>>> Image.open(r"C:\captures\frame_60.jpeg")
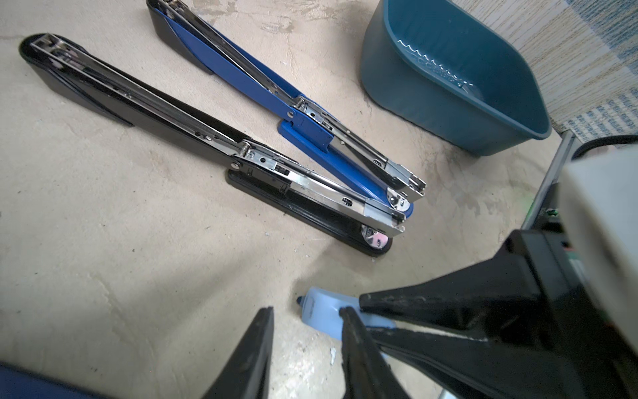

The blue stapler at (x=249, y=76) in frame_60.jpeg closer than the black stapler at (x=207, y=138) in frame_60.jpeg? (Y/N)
N

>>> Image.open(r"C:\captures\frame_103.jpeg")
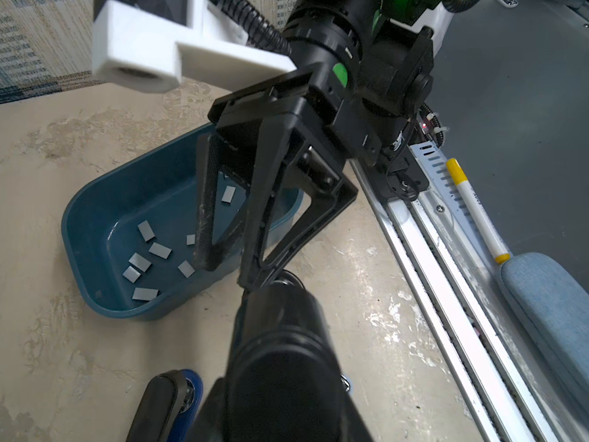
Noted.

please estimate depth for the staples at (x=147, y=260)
13.8 inches

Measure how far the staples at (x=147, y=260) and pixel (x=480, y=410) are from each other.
14.8 inches

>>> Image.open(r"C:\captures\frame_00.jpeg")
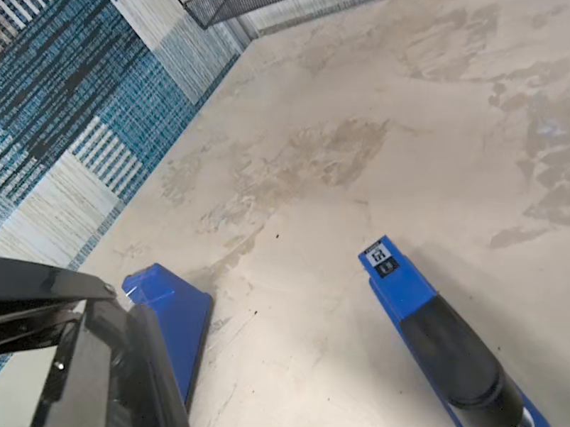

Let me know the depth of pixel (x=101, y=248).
26.8 inches

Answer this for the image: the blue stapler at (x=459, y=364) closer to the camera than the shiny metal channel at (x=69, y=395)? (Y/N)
N

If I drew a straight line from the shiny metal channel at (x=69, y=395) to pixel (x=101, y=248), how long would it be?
24.0 inches

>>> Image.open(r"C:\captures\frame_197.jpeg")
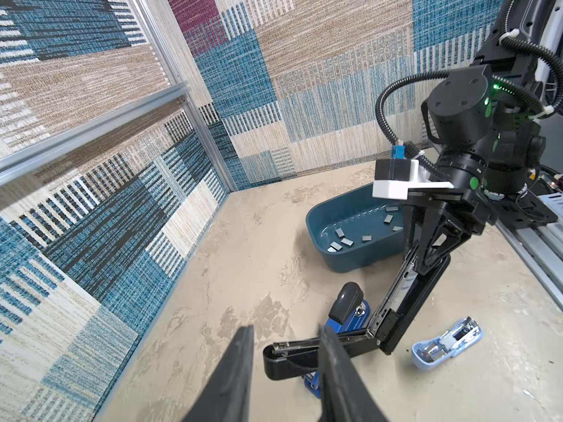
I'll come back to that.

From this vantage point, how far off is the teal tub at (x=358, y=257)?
17.3 inches

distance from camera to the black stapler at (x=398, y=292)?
12.0 inches

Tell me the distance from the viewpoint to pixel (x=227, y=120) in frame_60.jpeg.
7.7 inches

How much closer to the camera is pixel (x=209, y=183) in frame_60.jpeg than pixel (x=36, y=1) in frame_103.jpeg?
10.7 inches

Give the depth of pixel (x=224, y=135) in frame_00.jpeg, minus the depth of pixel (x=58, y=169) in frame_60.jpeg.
20.8 inches

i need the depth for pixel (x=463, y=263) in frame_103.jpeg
14.4 inches

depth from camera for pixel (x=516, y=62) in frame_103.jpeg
21.4 inches

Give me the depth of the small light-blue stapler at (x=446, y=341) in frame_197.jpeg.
12.4 inches

